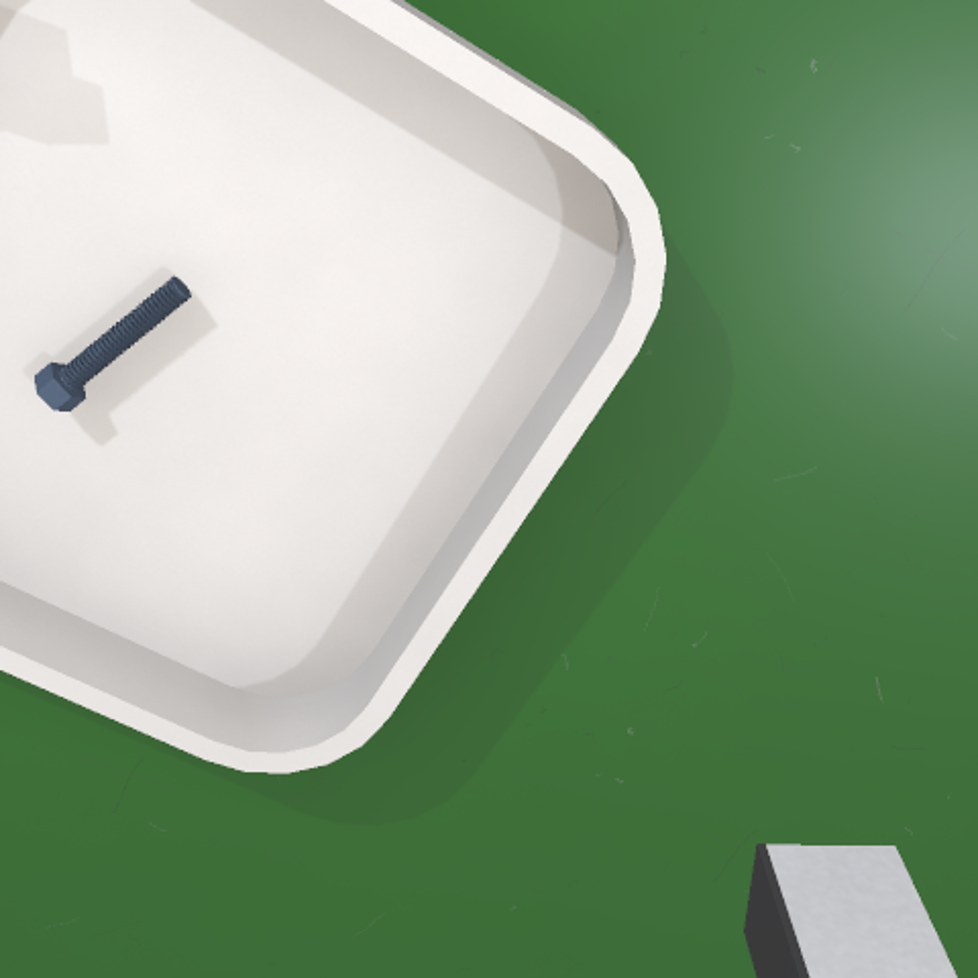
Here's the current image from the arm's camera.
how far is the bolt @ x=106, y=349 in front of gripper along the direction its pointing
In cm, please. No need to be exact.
roughly 16 centimetres

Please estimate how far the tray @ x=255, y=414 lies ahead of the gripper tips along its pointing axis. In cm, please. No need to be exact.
roughly 17 centimetres

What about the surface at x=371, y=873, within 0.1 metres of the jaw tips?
no

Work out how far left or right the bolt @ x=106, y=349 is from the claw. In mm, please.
57 millimetres to the left

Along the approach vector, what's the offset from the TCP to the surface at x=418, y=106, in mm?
roughly 174 millimetres

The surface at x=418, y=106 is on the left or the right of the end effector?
right

